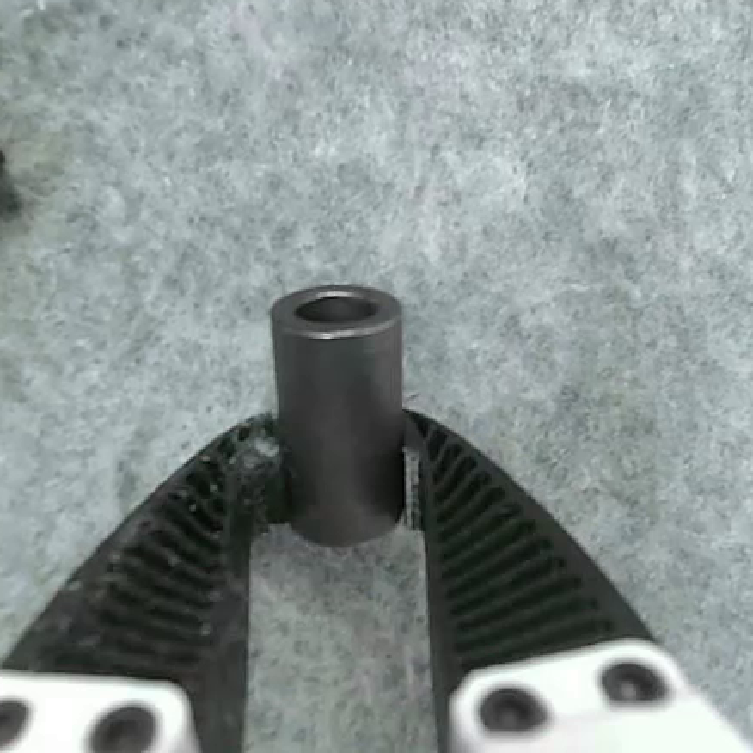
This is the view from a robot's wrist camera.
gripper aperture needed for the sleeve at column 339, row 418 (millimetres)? 18
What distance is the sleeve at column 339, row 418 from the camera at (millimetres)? 109
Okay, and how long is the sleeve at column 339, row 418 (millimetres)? 39
